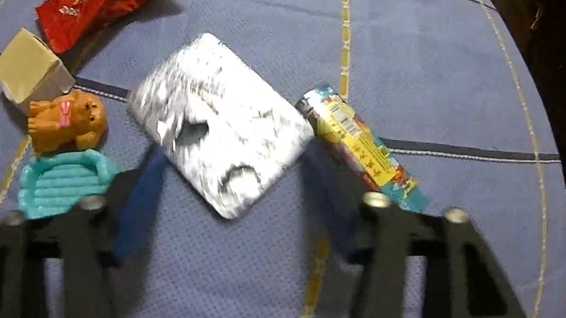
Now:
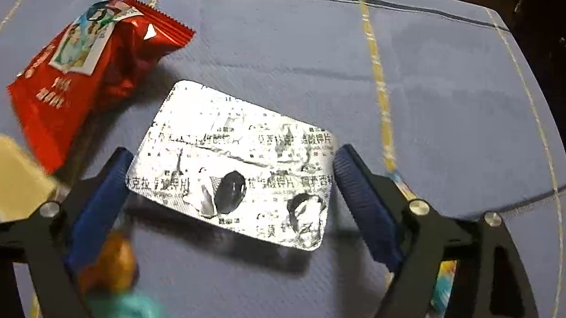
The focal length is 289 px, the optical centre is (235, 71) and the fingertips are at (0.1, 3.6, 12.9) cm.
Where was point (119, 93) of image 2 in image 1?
[126, 8]
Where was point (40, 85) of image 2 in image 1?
[63, 3]
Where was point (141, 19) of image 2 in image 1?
out of view
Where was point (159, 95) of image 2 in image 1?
[157, 14]
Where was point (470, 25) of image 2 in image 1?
out of view
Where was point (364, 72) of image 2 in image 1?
[333, 12]
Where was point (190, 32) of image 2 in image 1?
out of view
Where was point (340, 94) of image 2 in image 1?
[307, 25]
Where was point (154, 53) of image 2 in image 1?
out of view
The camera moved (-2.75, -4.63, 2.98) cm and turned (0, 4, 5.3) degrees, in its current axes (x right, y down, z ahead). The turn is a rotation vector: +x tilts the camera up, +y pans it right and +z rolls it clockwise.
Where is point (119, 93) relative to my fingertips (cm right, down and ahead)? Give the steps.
Same point in image 1: (126, 8)
Lens distortion: too large to triangulate
Depth by eye ~ 14.3 cm
Right of the camera ~ -6.1 cm
Down from the camera ~ 1.2 cm
Offset = (right, down, depth) - fingertips = (-6.1, 1.2, 14.3) - (0.1, 3.6, 12.9) = (-6.2, -2.4, 1.4) cm
Would the fingertips close on that exact spot? no
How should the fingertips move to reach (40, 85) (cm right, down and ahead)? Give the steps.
Same point in image 1: (63, 3)
Lens distortion: too large to triangulate
Depth by eye ~ 14.5 cm
Right of the camera ~ -11.7 cm
Down from the camera ~ 0.8 cm
Offset = (right, down, depth) - fingertips = (-11.7, 0.8, 14.5) - (0.1, 3.6, 12.9) = (-11.8, -2.8, 1.6) cm
Would the fingertips close on that exact spot? no
